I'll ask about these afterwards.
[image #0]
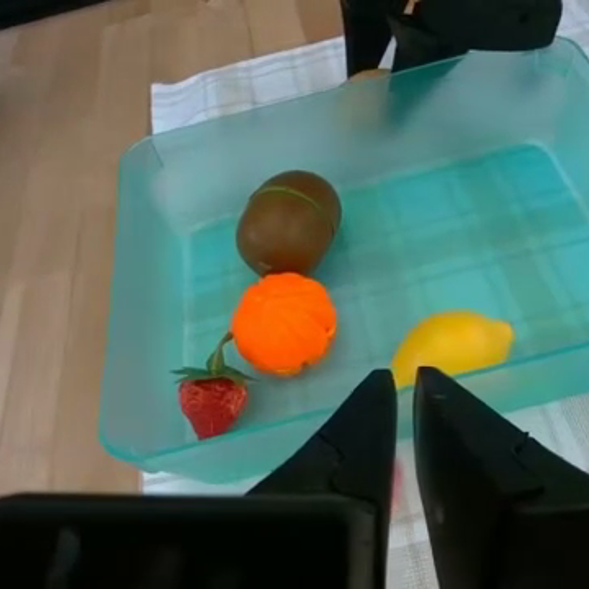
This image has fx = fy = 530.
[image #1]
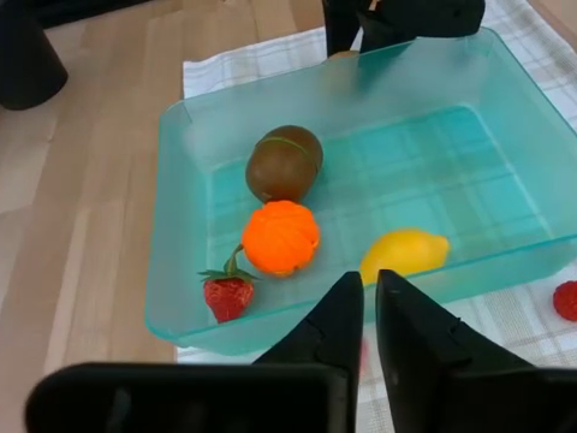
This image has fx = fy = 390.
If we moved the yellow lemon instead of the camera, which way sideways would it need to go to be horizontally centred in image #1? left
